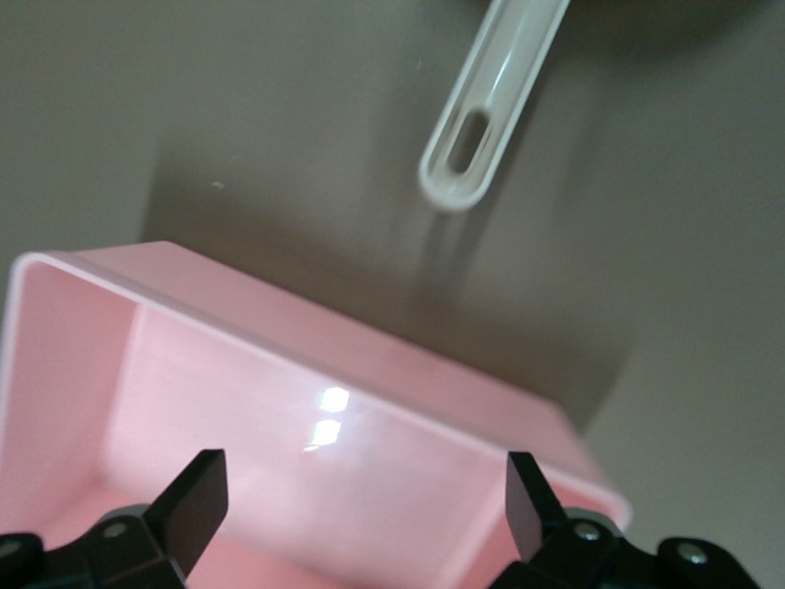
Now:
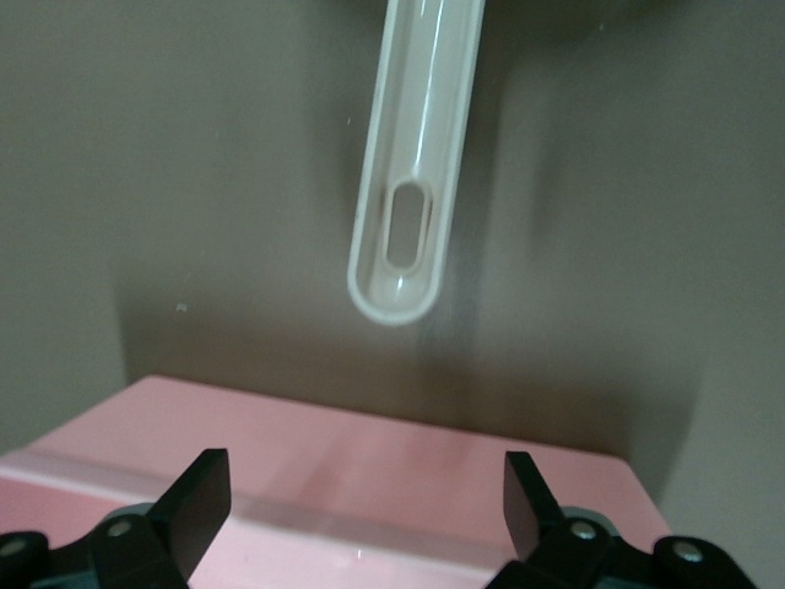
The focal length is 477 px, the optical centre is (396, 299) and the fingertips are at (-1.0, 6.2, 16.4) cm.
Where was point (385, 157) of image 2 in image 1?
[467, 87]
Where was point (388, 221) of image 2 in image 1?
[456, 133]
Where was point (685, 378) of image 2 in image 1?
[620, 344]
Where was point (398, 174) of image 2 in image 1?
[472, 103]
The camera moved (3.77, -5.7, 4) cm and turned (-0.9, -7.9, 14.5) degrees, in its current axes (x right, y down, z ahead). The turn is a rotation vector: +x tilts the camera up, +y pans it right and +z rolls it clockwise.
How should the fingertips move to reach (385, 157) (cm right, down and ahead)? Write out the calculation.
Same point in image 1: (467, 87)
Lens distortion: small
With the camera's turn undone = (467, 87) rotated by (0.9, 7.9, -14.5) degrees = (477, 53)
Parallax in y = 53 - 157 = -104 px
Pixels from centre = 53 - 299 = -246 px
Depth = (focal length * move down - pixels from centre * move ahead) / parallax = (477 * (-5.7) - (-246) * 4) / (-104) = (-2718.9 - (-984)) / (-104) = -1734.9 / (-104) = 16.7 cm
Right of the camera = (x - centre x) * depth / focal length = (385 - 396) * 16.7 / 477 = -0.4 cm
Down from the camera = (y - centre y) * depth / focal length = (157 - 299) * 16.7 / 477 = -5.0 cm
From the fingertips = (right, down, depth) - fingertips = (-0.4, -5.0, 16.7) - (-1.0, 6.2, 16.4) = (0.6, -11.2, 0.3) cm
Between the fingers? no
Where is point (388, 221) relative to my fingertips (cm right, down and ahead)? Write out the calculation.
Same point in image 1: (456, 133)
Lens distortion: small
With the camera's turn undone = (456, 133) rotated by (0.9, 7.9, -14.5) degrees = (478, 103)
Parallax in y = 103 - 221 = -118 px
Pixels from centre = 103 - 299 = -196 px
Depth = (focal length * move down - pixels from centre * move ahead) / parallax = (477 * (-5.7) - (-196) * 4) / (-118) = (-2718.9 - (-784)) / (-118) = -1934.9 / (-118) = 16.4 cm
Right of the camera = (x - centre x) * depth / focal length = (388 - 396) * 16.4 / 477 = -0.3 cm
Down from the camera = (y - centre y) * depth / focal length = (221 - 299) * 16.4 / 477 = -2.7 cm
From the fingertips = (right, down, depth) - fingertips = (-0.3, -2.7, 16.4) - (-1.0, 6.2, 16.4) = (0.7, -8.9, 0.0) cm
Between the fingers? no
